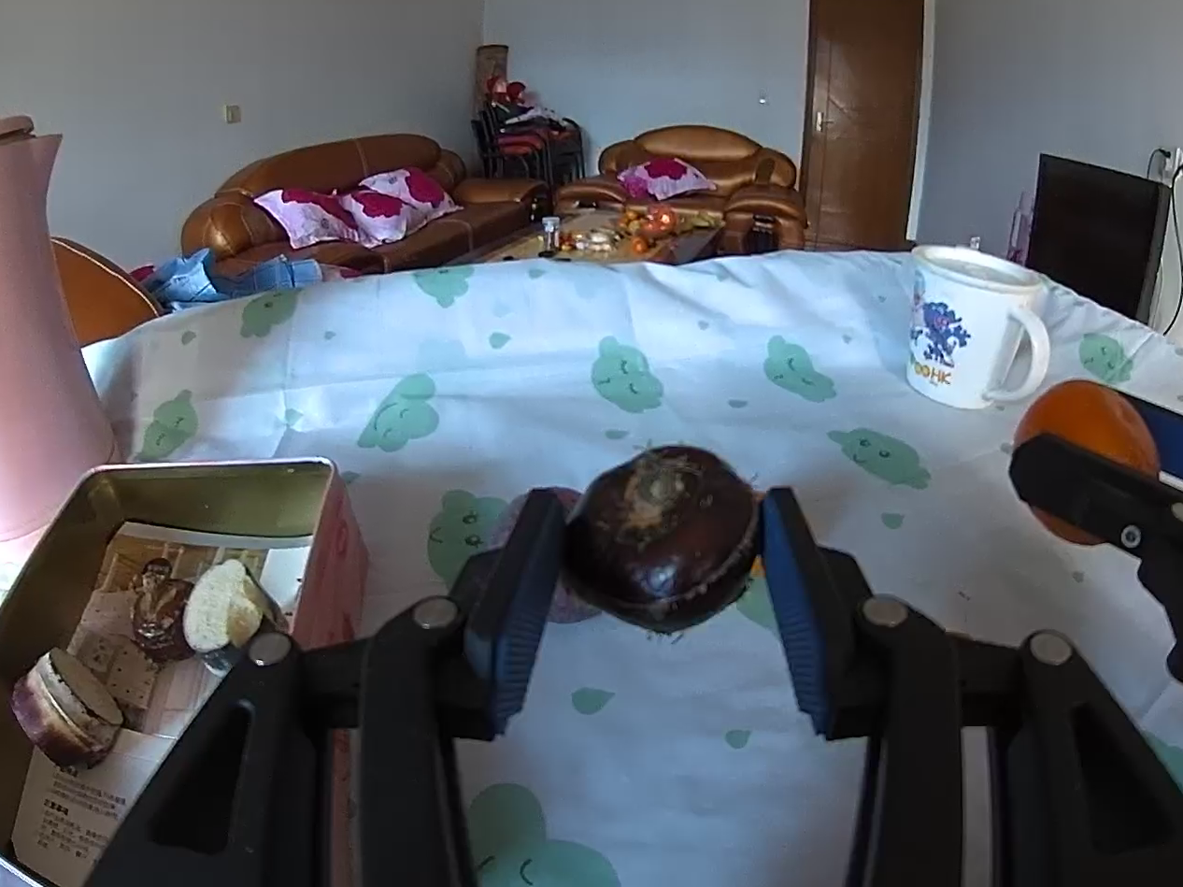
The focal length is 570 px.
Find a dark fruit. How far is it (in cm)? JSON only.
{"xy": [663, 536], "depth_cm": 10.8}
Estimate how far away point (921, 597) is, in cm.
20.5
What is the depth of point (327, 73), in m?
2.538
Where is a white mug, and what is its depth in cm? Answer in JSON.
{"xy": [975, 305], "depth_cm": 32.5}
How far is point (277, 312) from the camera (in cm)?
33.2
